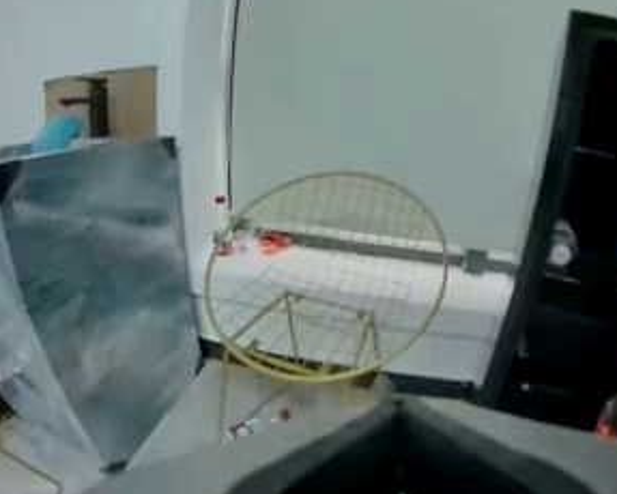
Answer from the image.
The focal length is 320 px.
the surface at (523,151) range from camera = 82 cm
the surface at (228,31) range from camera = 99 cm
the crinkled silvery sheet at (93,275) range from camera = 71 cm
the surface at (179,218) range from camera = 99 cm
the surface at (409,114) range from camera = 91 cm
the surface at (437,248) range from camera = 107 cm
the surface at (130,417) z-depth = 83 cm
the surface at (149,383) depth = 91 cm
